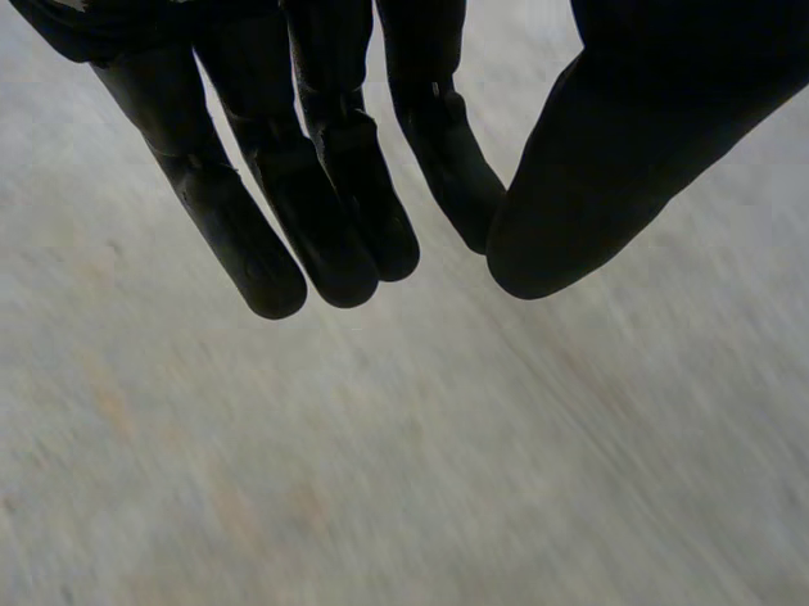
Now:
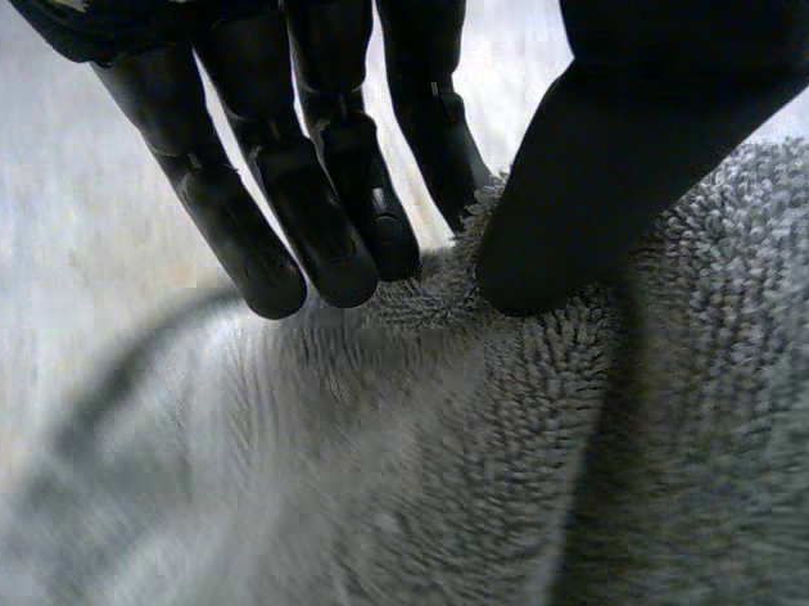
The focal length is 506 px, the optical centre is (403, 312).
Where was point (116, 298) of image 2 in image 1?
[1, 269]
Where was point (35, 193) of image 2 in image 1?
out of view
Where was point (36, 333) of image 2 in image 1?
out of view
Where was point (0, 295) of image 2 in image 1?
out of view
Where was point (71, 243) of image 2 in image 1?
out of view
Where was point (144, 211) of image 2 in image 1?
out of view
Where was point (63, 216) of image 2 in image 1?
out of view
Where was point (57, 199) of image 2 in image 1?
out of view
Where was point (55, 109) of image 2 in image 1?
out of view
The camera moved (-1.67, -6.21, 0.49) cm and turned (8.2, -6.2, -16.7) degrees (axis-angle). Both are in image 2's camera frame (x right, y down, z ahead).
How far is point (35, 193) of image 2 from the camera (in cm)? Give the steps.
Match in image 1: out of view, so can't triangulate
Estimated depth ≈ 62.7 cm
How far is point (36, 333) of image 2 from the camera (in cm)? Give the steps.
Match in image 1: out of view, so can't triangulate
Estimated depth ≈ 54.6 cm
